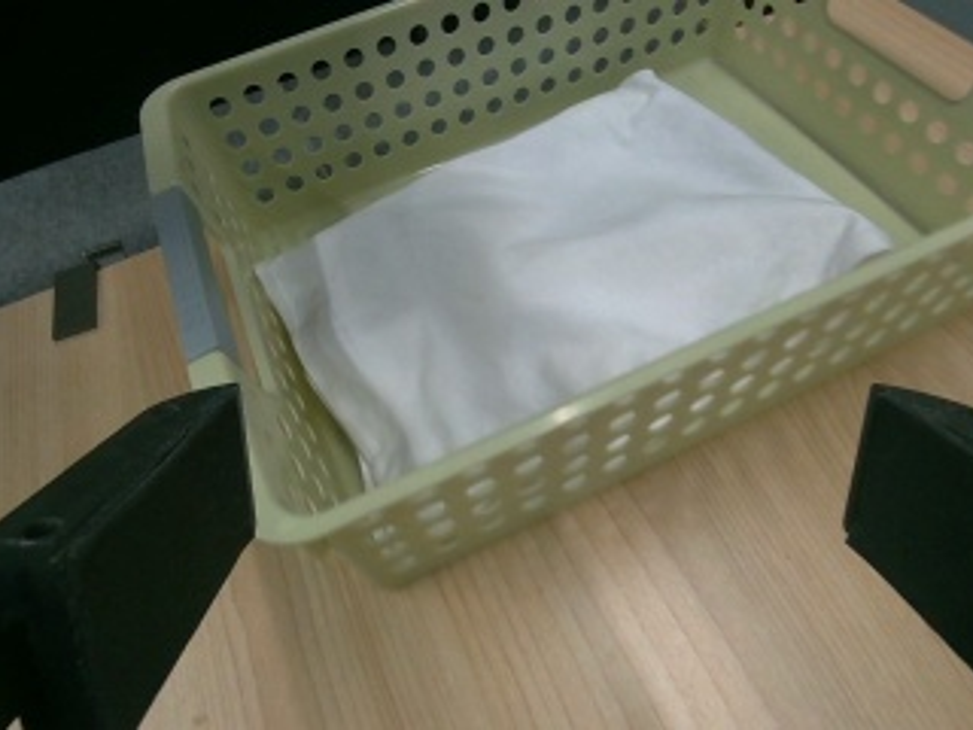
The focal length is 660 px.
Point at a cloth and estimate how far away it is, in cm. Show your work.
Position in the image: (615, 232)
Endpoints: (312, 375), (771, 157)
Apparent span = √((771 - 312)² + (375 - 157)²) = 508 px
Actual span ≈ 21.2 cm
Distance from the camera = focal length × actual span / apparent span = 660 × 21.2 / 508 = 27.5 cm
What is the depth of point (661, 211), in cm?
27.0
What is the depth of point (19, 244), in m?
1.284
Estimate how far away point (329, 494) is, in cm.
23.0
